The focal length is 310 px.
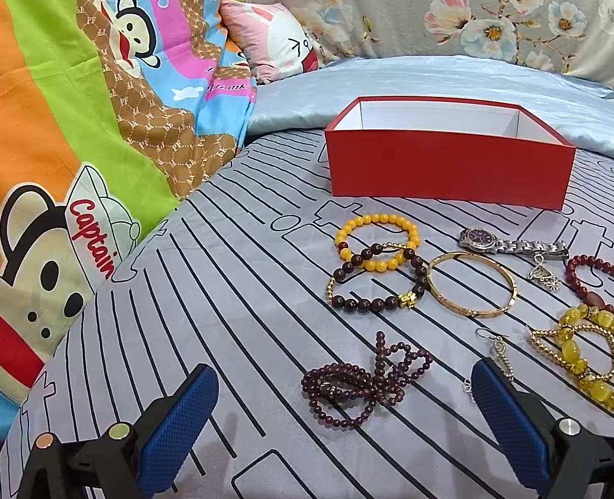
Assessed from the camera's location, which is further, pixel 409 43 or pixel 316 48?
pixel 316 48

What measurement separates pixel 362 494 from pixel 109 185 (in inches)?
12.98

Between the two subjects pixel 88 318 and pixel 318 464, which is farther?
pixel 88 318

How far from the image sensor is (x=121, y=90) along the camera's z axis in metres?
0.34

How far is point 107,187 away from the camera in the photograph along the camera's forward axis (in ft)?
0.88

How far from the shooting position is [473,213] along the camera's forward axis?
0.24m

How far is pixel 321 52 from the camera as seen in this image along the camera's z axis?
1084 mm

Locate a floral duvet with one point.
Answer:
(495,7)

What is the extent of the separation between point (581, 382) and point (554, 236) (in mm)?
137

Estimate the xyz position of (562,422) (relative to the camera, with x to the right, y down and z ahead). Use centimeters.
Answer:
(6.7, 4.5, 5.3)

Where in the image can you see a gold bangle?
(473,283)

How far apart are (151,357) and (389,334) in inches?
5.90

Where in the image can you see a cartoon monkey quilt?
(36, 170)

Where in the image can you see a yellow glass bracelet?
[596, 359]

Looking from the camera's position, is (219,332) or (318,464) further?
(219,332)

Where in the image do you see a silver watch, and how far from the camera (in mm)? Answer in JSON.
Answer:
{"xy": [510, 244], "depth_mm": 196}

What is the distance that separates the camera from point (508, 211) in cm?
23.3

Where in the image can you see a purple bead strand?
(365,382)

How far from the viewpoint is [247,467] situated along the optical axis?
117 millimetres

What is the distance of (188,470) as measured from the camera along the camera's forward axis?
4.61 inches

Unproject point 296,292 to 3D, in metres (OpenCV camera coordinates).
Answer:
(-0.007, 0.028, 0.203)

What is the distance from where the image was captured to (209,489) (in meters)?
0.11

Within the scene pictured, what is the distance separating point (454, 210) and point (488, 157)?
5.6 centimetres
